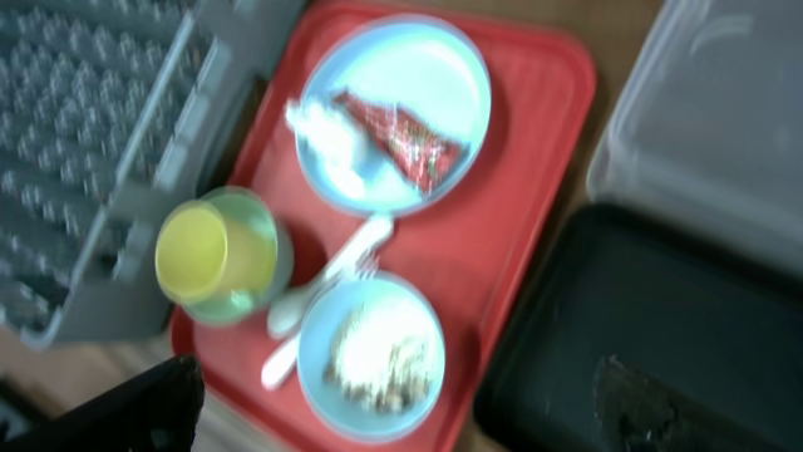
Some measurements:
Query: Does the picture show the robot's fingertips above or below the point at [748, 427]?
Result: above
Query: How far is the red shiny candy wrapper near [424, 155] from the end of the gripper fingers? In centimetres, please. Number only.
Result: 27.5
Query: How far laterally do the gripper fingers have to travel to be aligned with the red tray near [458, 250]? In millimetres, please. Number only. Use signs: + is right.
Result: +49
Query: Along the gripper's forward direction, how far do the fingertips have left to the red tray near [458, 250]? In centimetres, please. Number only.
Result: 22.9
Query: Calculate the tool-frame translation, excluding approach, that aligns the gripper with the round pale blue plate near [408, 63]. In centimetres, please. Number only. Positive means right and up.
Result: (+0.8, +5.1)
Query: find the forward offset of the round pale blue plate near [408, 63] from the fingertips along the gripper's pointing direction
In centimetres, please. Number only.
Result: 33.7
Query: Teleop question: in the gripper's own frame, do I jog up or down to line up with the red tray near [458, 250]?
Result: down
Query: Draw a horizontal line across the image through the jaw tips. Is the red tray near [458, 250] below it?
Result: no
